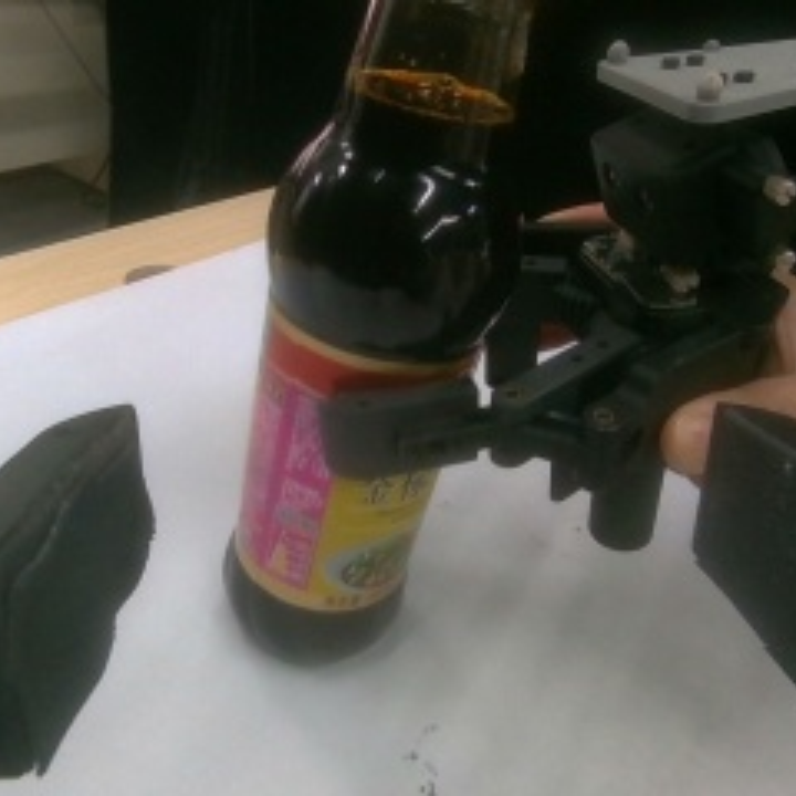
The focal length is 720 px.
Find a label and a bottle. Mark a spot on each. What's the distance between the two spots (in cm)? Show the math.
Label: pixel (323, 535), depth: about 21.0 cm
Bottle: pixel (393, 273), depth: about 16.3 cm
Gap in the image plane: about 7.0 cm
Depth gap = 21.0 - 16.3 = 4.7 cm
Distance = sqrt(gap in the image plane^2 + depth gap^2) = sqrt(7.0^2 + 4.7^2) = 8.4 cm
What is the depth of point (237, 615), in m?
0.249
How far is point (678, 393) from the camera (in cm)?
17.5
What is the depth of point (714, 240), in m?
0.182
